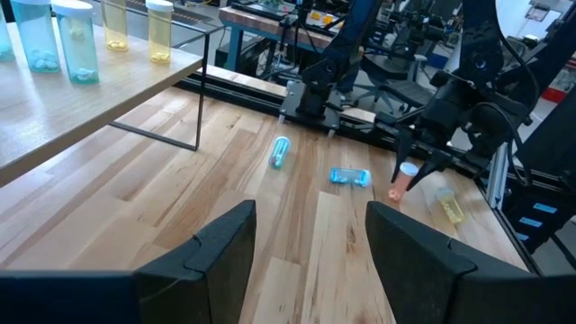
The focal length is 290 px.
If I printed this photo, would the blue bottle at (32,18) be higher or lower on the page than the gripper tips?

higher

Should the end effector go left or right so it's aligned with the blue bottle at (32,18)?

left

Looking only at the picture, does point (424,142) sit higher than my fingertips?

yes

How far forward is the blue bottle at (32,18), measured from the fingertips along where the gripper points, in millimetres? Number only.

156

